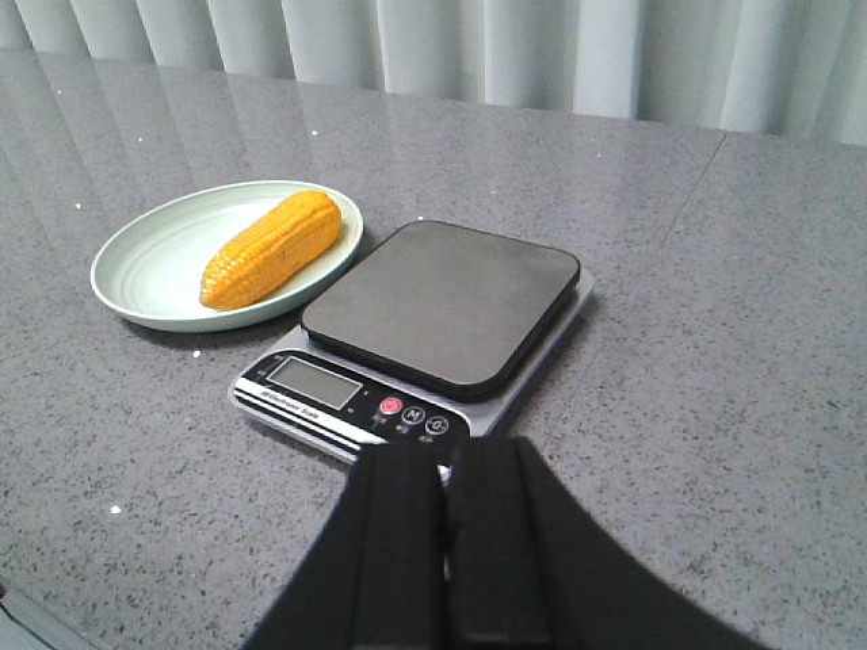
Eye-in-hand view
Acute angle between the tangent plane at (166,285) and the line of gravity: 86°
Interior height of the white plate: 2.4 centimeters
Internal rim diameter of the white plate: 19.3 centimeters
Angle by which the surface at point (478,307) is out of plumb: 89°
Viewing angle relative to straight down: 53°
